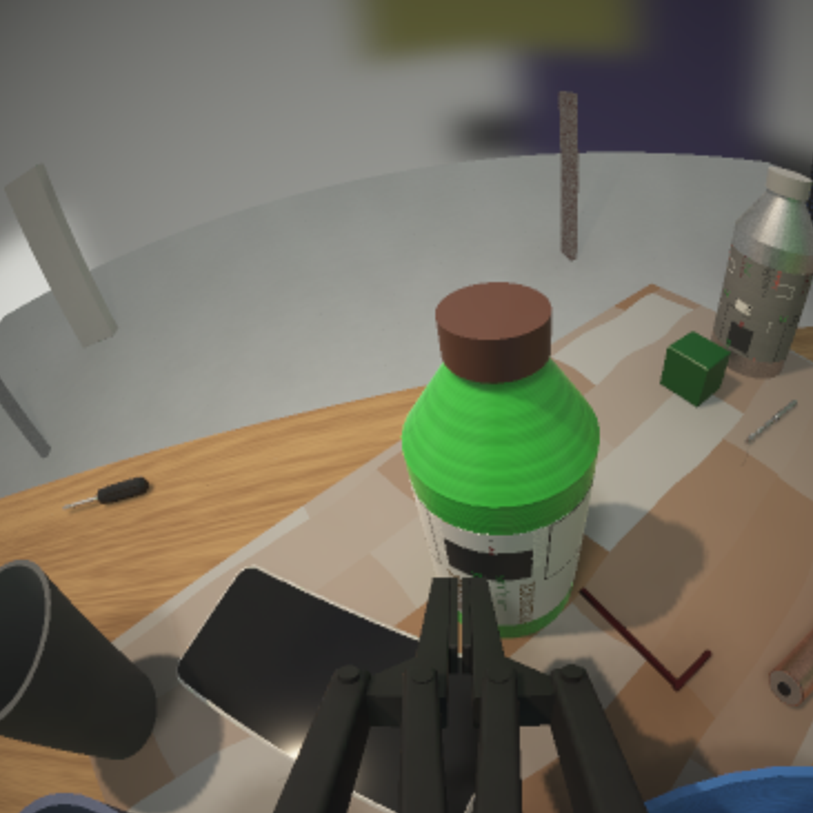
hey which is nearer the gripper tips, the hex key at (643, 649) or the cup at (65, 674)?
the hex key
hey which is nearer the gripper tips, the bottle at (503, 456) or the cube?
the bottle
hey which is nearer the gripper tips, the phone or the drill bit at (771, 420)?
the phone
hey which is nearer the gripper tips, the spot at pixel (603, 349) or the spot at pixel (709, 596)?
the spot at pixel (709, 596)
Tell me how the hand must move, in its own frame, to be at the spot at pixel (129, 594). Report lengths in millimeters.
left: 192 millimetres, then down: 61 millimetres, then forward: 78 millimetres
